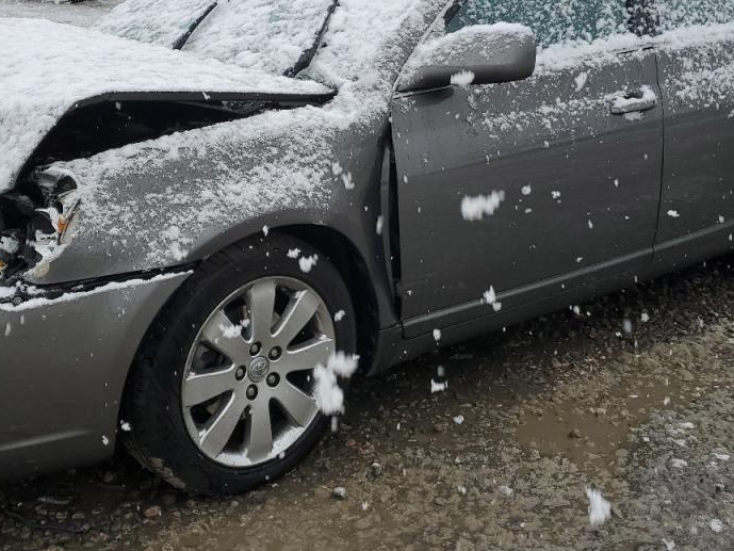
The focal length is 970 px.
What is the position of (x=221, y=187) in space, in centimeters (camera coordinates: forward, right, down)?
(232, -35, -21)

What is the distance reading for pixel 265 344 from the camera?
248cm

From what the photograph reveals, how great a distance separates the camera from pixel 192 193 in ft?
7.46

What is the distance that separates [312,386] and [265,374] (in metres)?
0.18

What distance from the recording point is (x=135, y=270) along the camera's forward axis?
7.15 feet

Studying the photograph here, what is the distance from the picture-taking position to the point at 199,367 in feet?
7.82

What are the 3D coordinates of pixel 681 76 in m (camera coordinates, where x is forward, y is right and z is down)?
(3.38, 1.09, -0.69)

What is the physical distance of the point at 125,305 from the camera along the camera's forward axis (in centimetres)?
218

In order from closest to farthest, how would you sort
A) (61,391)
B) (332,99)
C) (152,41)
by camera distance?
(61,391) < (332,99) < (152,41)

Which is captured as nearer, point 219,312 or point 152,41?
point 219,312

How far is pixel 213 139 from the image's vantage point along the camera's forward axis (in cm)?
236

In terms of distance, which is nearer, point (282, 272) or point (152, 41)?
point (282, 272)

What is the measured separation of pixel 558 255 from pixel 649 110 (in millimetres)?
604

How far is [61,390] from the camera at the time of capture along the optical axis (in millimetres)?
2171

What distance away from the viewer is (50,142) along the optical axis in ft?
7.67

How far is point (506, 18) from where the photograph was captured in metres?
2.96

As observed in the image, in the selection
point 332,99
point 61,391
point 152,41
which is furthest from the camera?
point 152,41

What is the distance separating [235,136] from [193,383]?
61 centimetres

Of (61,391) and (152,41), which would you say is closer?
(61,391)

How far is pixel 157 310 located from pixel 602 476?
4.33 ft

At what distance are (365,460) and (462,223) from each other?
28.4 inches

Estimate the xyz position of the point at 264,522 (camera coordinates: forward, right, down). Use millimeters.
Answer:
(2483, -258, 615)

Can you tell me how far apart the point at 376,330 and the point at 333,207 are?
1.32 ft
